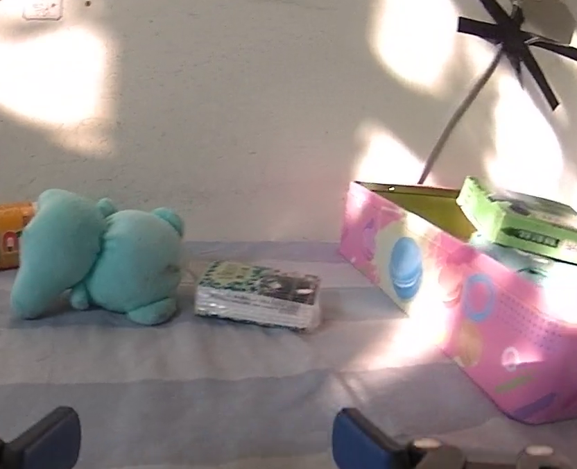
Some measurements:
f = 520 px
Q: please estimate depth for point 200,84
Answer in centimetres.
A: About 46.1 centimetres.
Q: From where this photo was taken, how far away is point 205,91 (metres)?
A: About 0.464 metres.
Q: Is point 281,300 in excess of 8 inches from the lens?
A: Yep.
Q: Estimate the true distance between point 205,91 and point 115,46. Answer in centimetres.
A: About 9.3 centimetres.
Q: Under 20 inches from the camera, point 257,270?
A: Yep.
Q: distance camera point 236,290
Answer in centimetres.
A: About 32.7 centimetres.
